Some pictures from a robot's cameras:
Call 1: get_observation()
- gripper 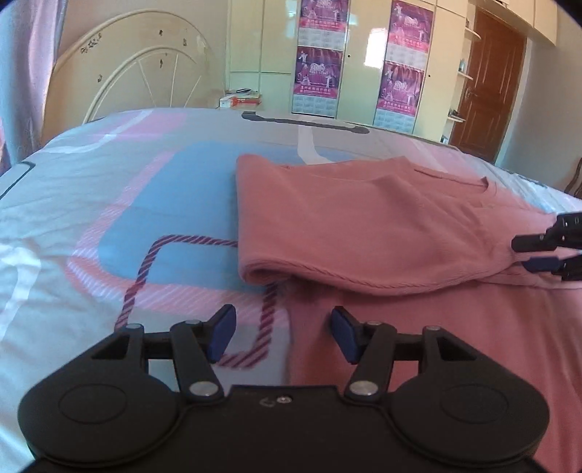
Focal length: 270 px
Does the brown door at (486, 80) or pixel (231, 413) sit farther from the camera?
The brown door at (486, 80).
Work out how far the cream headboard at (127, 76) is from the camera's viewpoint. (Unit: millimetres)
749 millimeters.
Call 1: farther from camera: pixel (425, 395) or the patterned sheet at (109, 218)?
The patterned sheet at (109, 218).
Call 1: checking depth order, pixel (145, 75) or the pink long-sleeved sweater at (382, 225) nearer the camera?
The pink long-sleeved sweater at (382, 225).
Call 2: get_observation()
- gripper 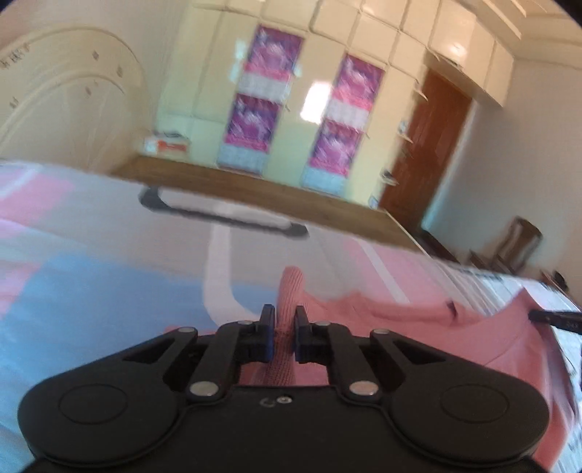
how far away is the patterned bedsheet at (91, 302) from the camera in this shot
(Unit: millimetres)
160 millimeters.
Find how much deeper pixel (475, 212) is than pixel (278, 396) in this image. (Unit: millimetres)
2466 millimeters.
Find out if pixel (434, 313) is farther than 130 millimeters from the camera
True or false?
True.
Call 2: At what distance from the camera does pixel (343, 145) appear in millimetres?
2205 millimeters.
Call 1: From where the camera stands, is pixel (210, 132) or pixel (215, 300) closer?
Pixel (215, 300).
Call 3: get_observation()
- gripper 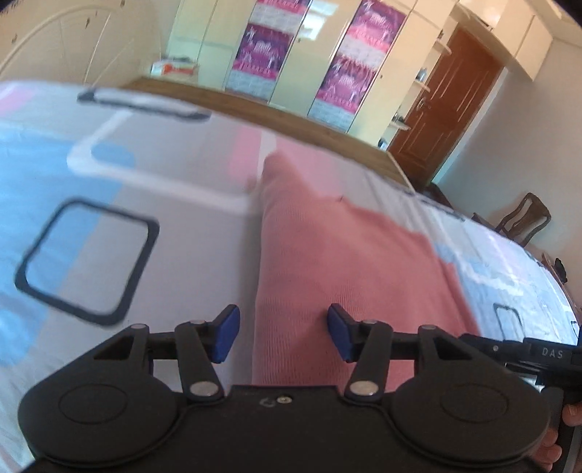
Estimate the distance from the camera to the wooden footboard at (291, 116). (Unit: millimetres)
1615 millimeters.
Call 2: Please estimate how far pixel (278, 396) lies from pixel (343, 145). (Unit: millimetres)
2391 millimeters.
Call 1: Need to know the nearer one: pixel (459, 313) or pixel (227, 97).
Pixel (459, 313).
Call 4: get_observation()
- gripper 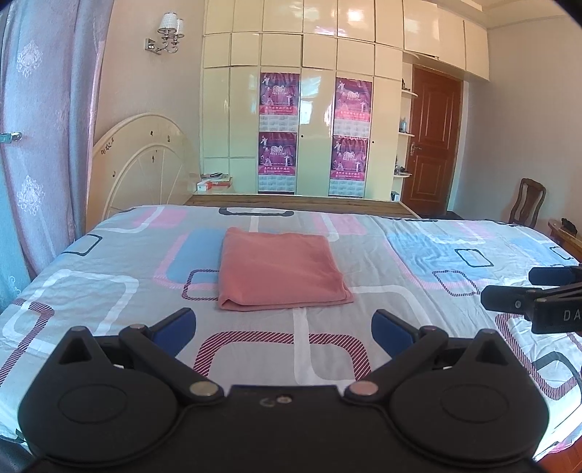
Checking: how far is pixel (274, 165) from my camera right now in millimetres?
2666 millimeters.
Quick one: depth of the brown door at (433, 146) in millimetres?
3008 millimeters.
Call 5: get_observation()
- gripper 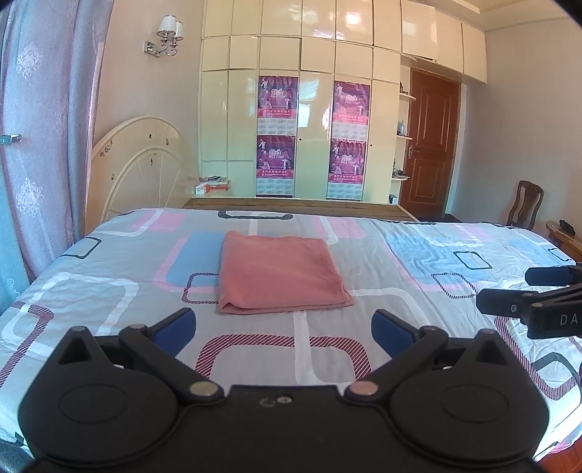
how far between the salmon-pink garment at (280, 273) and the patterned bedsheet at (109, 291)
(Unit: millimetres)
363 millimeters.
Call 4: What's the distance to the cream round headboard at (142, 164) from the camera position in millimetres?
1311 millimeters.
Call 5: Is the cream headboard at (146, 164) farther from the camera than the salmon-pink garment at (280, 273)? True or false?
True.
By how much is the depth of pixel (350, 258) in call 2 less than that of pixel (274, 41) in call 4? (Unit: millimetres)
1718 millimeters.
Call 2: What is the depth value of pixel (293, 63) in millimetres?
1786 millimeters.
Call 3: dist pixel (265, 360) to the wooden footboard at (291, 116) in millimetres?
1739 millimeters.
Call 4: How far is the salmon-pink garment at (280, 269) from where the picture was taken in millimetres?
564 millimeters.
